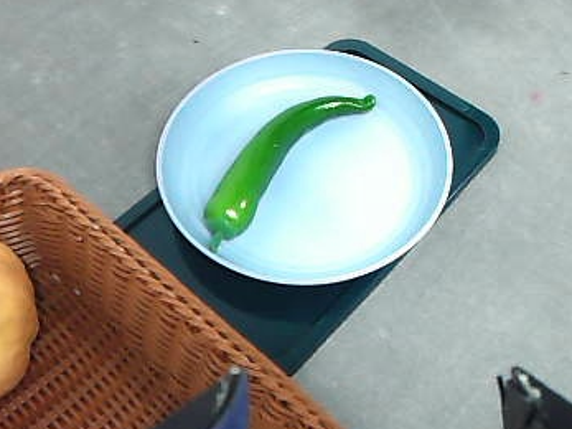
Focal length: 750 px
> Need depth of point (x=261, y=360) from the camera. (Unit: m) Roughly is fine. Number only.
0.40
> Estimate the distance from the camera to point (x=342, y=271). (Unit: m) Roughly is fine. Number only.
0.49
> Estimate the true distance between point (x=342, y=271) and point (x=465, y=193). (Unit: m) Roughly is fine. Number only.
0.11
> Give me the range from the camera to point (x=152, y=325). (Unit: m) Roughly is fine. Number only.
0.44
